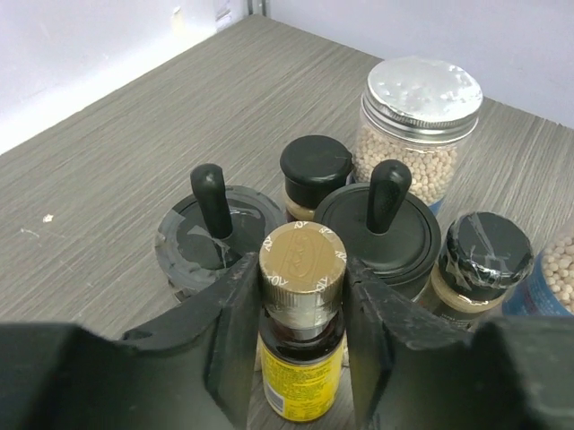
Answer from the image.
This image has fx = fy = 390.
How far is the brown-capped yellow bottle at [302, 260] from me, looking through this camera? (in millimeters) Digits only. 122
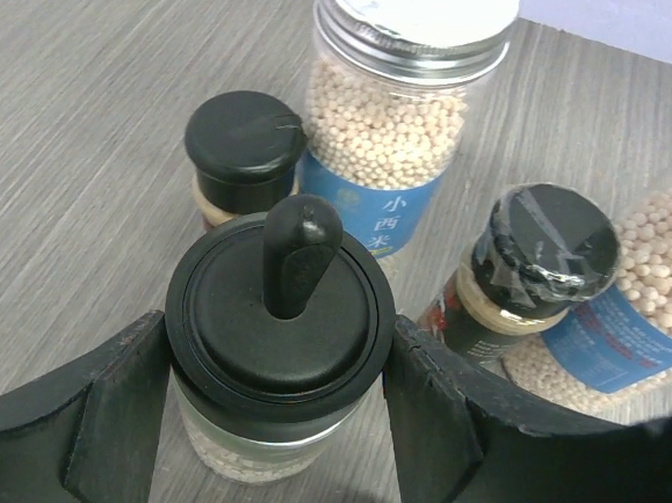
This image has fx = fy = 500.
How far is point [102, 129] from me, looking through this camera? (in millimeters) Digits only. 292
